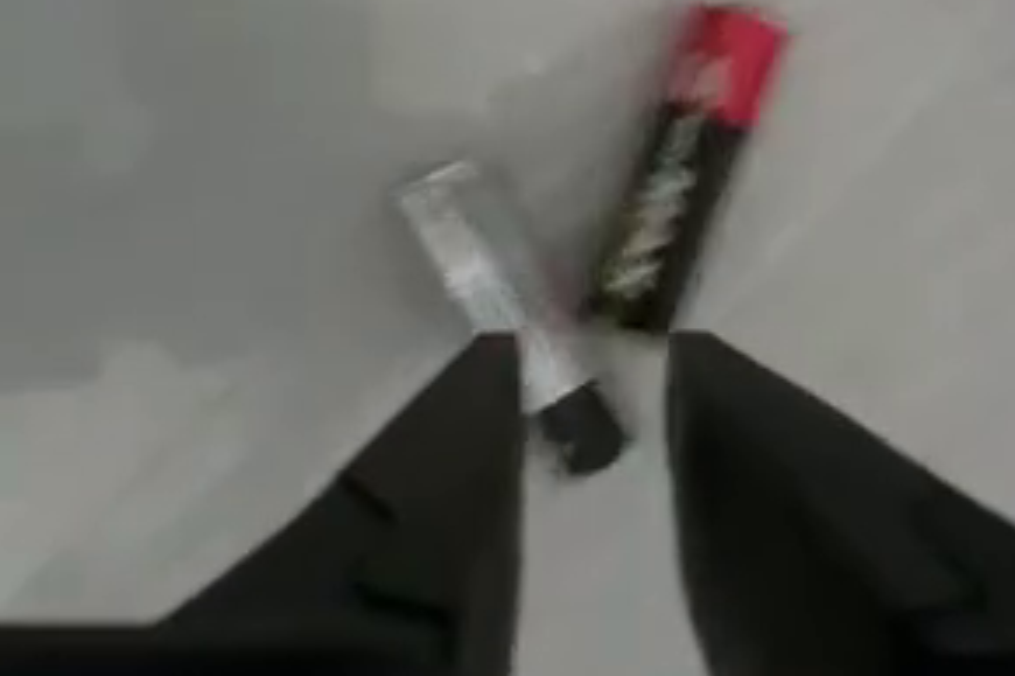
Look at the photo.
(1) If I stand where the camera is, which way do I move my hand to go from the red-and-black AA battery at x=733, y=36 to the small dark silvery battery at x=460, y=211, right or left?
A: left B: right
Solution: A
(2) Would the red-and-black AA battery at x=733, y=36 appear on the left or right if this photo were shown unmirrored?
A: left B: right
Solution: B
